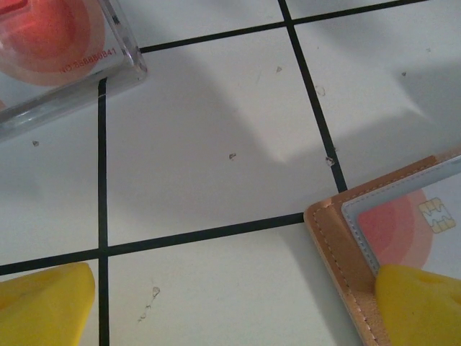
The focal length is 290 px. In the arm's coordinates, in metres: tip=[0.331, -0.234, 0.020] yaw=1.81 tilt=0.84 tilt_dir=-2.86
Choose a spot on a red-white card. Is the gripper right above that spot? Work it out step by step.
Red-white card: pixel (57, 43)
Where the gripper would land: (234, 279)
Gap right in the picture ≈ -0.075 m
Gap up in the picture ≈ 0.092 m
Picture right, in the arm's axes = (cos(yaw), sin(yaw)) = (cos(1.81), sin(1.81)) = (-0.237, 0.972)
Picture up, in the arm's axes = (-sin(yaw), cos(yaw)) = (-0.972, -0.237)
Move = gap right * picture right + gap up * picture up = -0.075 * (-0.237, 0.972) + 0.092 * (-0.972, -0.237) = (-0.072, -0.095) m
New position = tip + move = (0.331, -0.234) + (-0.072, -0.095) = (0.259, -0.329) m
Length of the move = sqrt((-0.072)^2 + (-0.095)^2) = 0.119 m
Lined up (within 0.02 m)? 0.119 >= 0.02, so no
